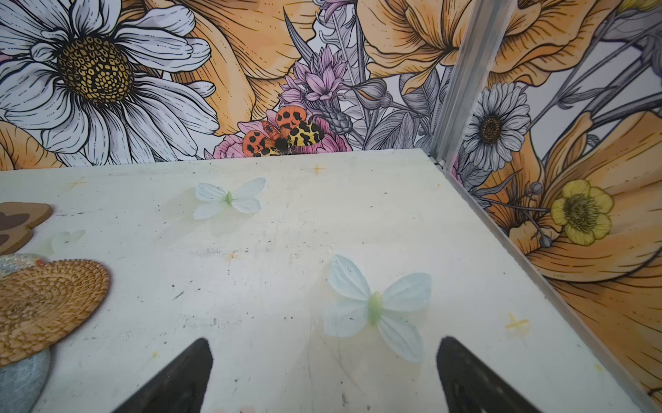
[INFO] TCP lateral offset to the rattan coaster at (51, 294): Left 0.254 m
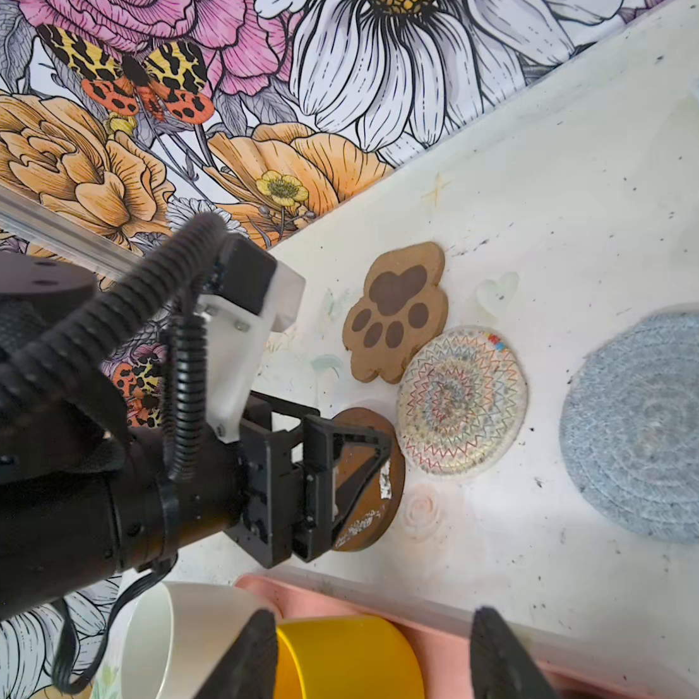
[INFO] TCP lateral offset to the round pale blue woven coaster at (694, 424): Right 0.156 m
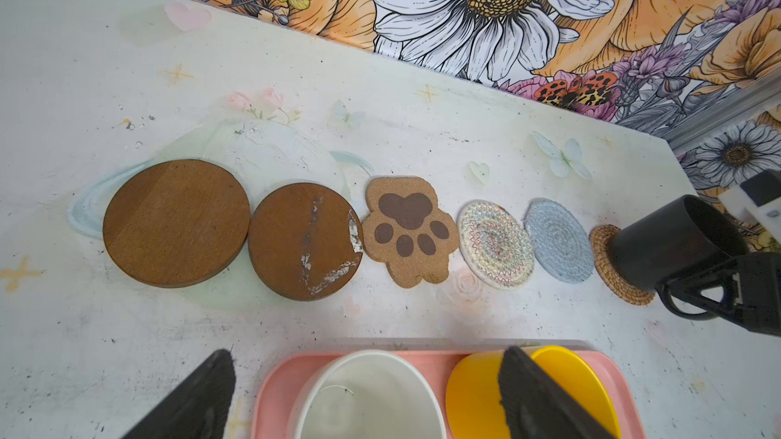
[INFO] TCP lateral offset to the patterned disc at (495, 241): Right 0.157 m
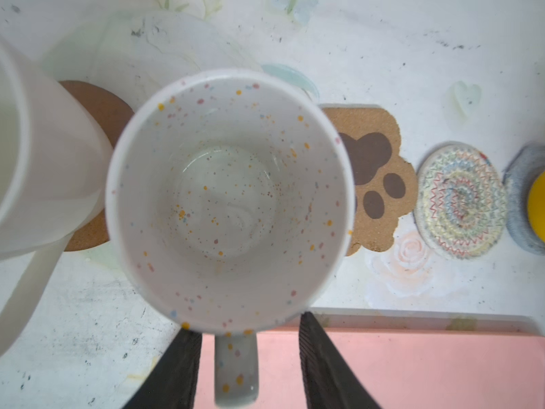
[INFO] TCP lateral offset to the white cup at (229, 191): Left 0.015 m
